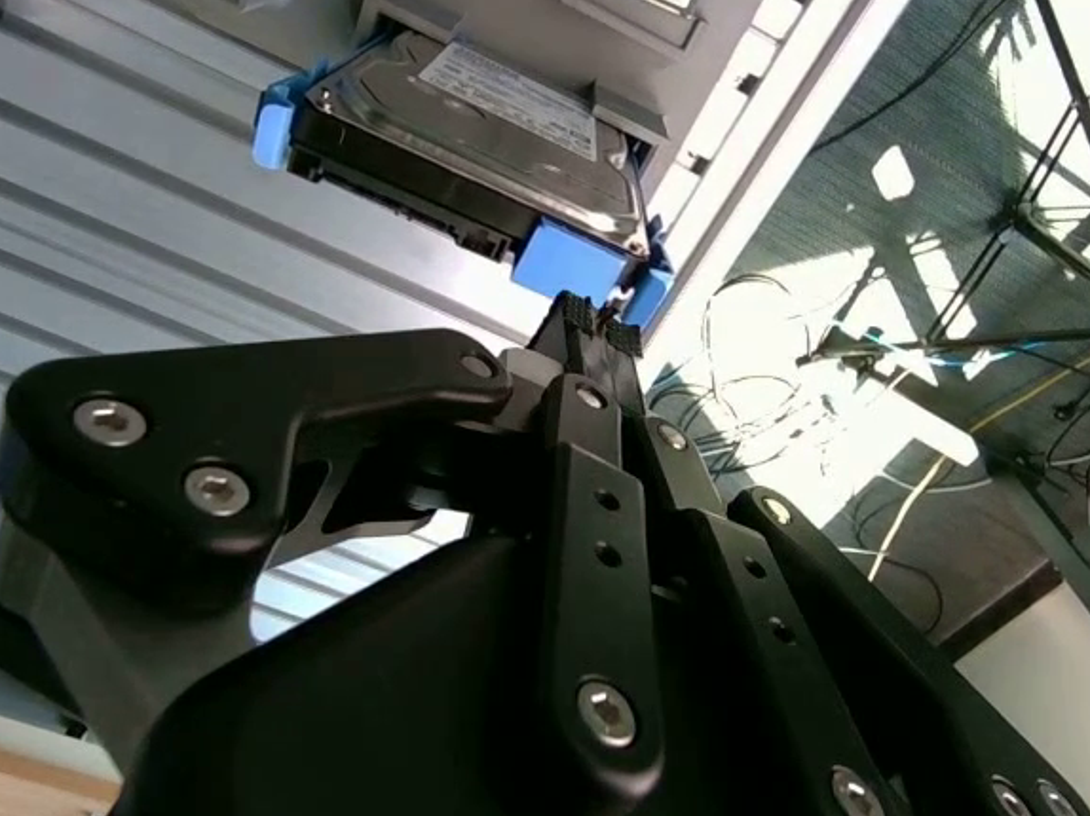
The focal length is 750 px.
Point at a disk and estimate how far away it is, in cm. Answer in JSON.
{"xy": [479, 107], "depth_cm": 23.4}
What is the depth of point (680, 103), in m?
0.322
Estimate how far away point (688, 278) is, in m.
0.375
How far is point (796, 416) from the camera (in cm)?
138.6
